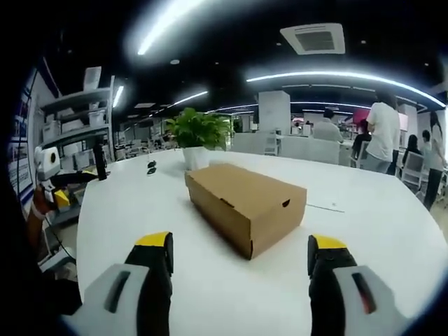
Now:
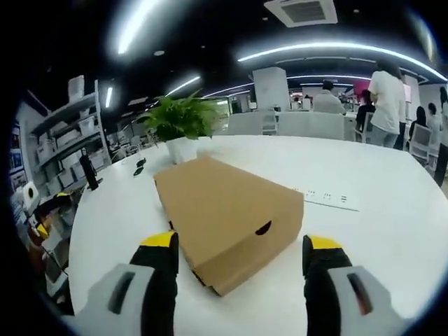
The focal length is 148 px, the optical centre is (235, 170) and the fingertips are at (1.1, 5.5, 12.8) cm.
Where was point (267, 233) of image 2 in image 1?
[286, 208]
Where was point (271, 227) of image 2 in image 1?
[288, 204]
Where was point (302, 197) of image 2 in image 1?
[305, 192]
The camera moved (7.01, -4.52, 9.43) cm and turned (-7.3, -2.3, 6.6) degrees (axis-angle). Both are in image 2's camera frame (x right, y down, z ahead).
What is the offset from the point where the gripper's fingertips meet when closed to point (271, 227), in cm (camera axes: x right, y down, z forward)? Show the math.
In image 1: (288, 204)
Lens distortion: small
With the camera's turn undone = (288, 204) rotated by (7.3, 2.3, -6.6) degrees = (296, 178)
Shift in y = 178 - 227 = -49 px
Pixels from centre = 178 - 170 = 8 px
Depth = (focal length * move down - pixels from centre * move ahead) / shift = (148 * (-4.52) - 8 * 9.43) / (-49) = (-668.96 - 75.44) / (-49) = -744.4 / (-49) = 15.2 cm
Right of the camera: about 4.0 cm
Down from the camera: about 6.3 cm
From the fingertips = (right, down, depth) - fingertips = (4.0, 6.3, 15.2) - (1.1, 5.5, 12.8) = (2.9, 0.8, 2.4) cm
Between the fingers? no
